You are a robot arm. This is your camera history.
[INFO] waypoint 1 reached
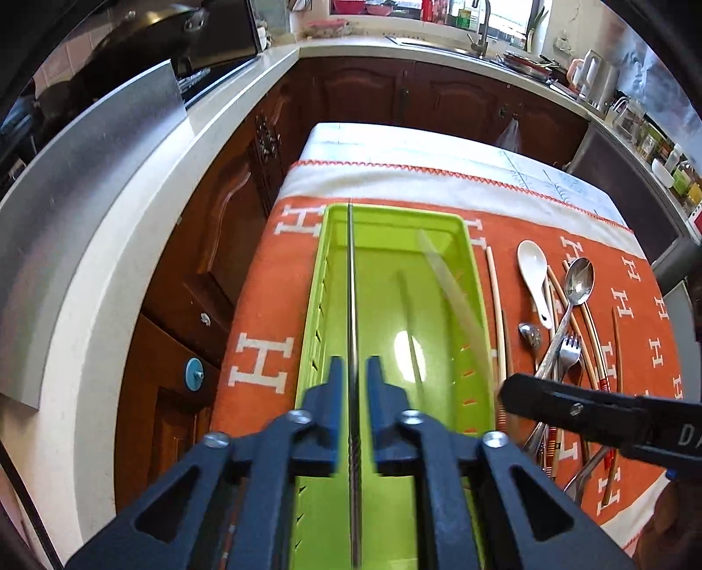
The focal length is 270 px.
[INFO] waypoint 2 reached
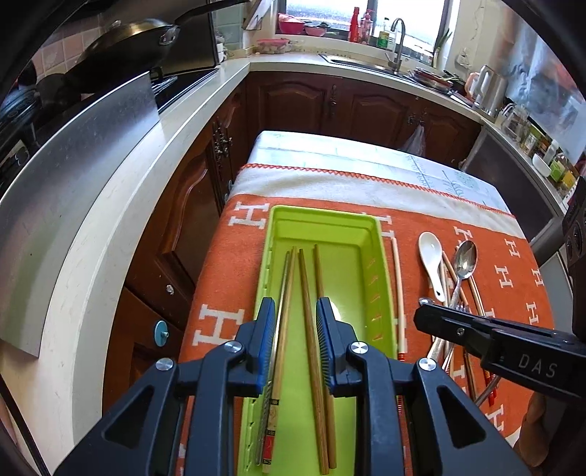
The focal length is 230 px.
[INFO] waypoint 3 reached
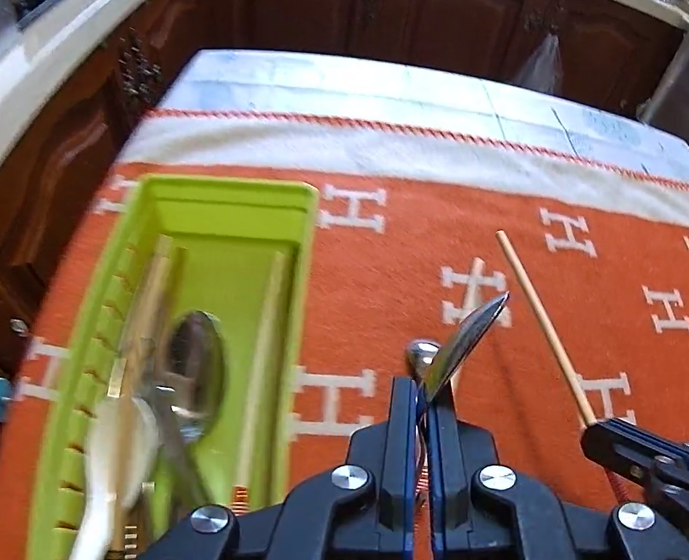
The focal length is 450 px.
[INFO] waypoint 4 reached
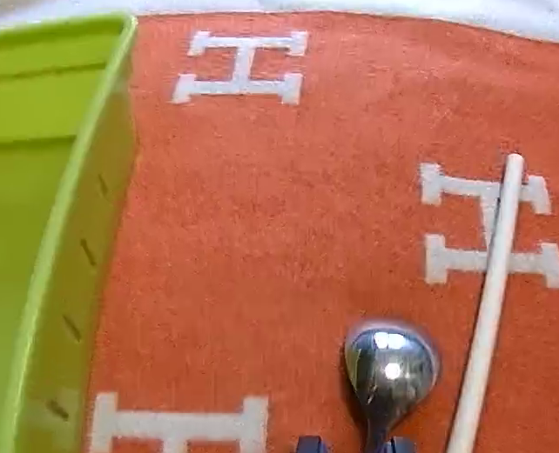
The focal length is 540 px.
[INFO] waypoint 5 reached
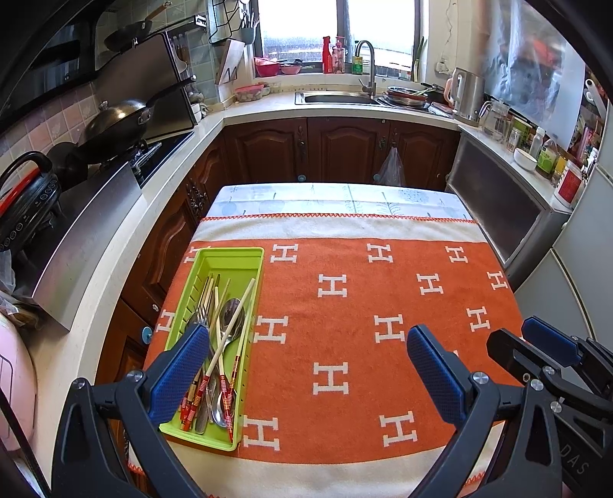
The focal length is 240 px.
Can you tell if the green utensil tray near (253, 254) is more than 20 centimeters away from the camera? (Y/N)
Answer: Y
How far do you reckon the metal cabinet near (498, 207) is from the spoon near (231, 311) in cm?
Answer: 95.4 centimeters
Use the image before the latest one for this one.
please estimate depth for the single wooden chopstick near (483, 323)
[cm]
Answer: 13.7 centimeters
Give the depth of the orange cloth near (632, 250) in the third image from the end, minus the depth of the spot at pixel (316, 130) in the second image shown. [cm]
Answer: -50.5 centimeters
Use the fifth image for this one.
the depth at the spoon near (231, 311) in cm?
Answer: 32.7 centimeters
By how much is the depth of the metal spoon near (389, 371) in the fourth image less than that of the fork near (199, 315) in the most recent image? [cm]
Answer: 21.2 centimeters
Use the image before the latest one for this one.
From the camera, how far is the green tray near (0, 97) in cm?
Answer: 16.2 centimeters
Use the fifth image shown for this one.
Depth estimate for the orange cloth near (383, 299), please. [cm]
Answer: 35.4 centimeters
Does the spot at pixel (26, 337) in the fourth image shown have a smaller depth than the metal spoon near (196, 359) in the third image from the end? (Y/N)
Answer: Y
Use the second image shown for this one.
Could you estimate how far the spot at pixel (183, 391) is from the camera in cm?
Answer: 6.3 centimeters
